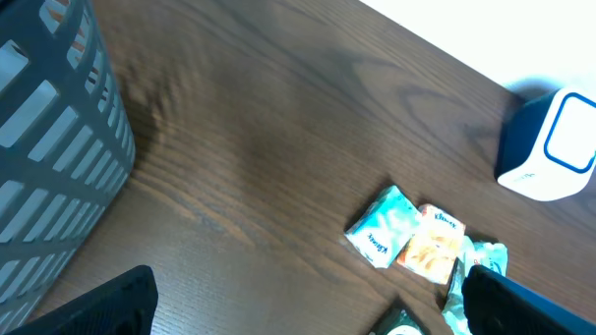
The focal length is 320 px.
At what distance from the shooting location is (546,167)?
36.4 centimetres

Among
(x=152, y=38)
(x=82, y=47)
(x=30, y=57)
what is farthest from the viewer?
(x=152, y=38)

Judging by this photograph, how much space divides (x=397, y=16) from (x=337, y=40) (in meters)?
0.099

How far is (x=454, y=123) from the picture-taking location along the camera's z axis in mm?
423

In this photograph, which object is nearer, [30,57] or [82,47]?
[30,57]

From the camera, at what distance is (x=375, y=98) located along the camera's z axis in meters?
0.402

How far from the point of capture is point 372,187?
1.218ft

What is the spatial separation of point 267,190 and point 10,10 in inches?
10.16

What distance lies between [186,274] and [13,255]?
147 millimetres

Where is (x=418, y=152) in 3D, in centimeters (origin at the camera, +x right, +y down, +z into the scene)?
(15.2, -1.9, 39.8)

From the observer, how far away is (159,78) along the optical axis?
34.5cm

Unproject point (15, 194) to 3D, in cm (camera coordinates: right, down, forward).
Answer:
(-12.9, 1.2, 14.7)

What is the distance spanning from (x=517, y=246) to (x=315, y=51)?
1.181 feet

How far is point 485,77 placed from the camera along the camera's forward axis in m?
0.456

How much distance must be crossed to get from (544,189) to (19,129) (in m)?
0.500

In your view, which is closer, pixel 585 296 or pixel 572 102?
pixel 572 102

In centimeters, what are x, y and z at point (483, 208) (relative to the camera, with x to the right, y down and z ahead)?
(23.8, 5.3, 40.1)

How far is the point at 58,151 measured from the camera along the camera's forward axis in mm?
166

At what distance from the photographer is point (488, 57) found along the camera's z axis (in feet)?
1.412

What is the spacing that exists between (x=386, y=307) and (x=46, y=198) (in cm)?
31.5

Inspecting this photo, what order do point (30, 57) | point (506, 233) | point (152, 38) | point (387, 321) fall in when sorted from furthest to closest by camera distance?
point (506, 233) > point (152, 38) > point (387, 321) > point (30, 57)

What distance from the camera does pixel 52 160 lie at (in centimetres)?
16.5

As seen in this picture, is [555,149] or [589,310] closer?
[555,149]
